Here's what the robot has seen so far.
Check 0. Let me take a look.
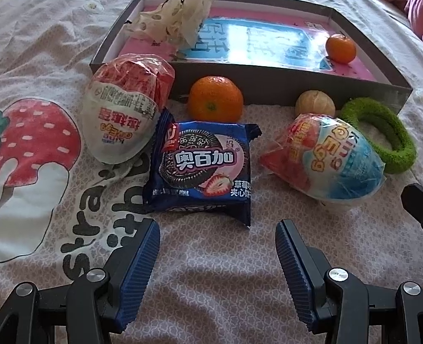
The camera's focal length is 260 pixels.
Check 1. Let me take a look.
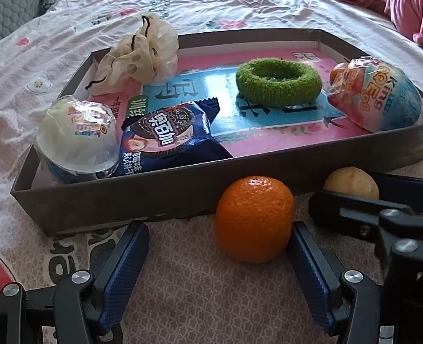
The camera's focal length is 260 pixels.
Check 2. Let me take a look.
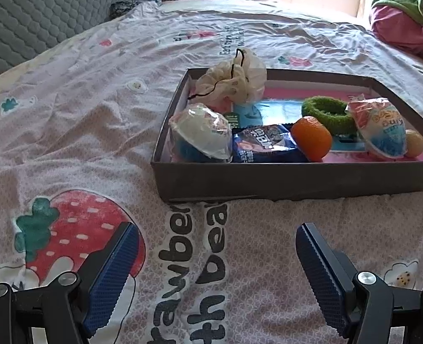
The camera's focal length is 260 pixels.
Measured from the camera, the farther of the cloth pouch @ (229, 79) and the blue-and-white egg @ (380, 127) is the cloth pouch.
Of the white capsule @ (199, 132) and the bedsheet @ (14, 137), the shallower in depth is the white capsule.
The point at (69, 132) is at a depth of 0.27 meters.
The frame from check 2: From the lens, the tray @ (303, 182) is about 0.19 meters away.
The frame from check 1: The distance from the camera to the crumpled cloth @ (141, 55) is 0.20 meters.
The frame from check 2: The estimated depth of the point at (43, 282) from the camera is 0.14 meters.
